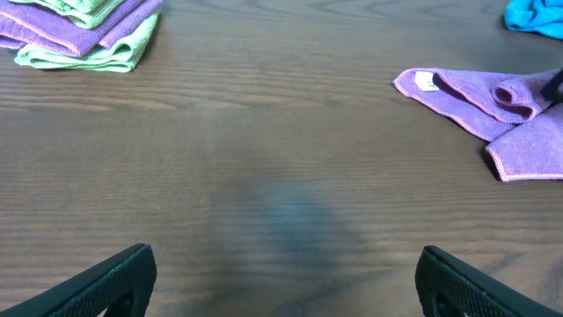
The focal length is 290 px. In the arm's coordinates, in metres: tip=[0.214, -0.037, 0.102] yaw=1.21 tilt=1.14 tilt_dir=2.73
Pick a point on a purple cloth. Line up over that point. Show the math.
Purple cloth: pixel (495, 104)
Spot straight below the gripper: below the image
Error right in the image: about 0.262 m
Error up in the image: about 0.227 m
Image right, in the arm's axes = (cos(yaw), sin(yaw)) = (cos(1.21), sin(1.21)) = (0.353, 0.936)
Image up, in the arm's axes = (-sin(yaw), cos(yaw)) = (-0.936, 0.353)
Move = error right * image right + error up * image up = 0.262 * (0.353, 0.936) + 0.227 * (-0.936, 0.353) = (-0.120, 0.325) m
New position = tip + move = (0.214, -0.037) + (-0.120, 0.325) = (0.094, 0.288) m
Distance to move = sqrt((-0.120)^2 + 0.325^2) = 0.346 m
Lined up to begin with (within 0.02 m)? 0.346 >= 0.02, so no
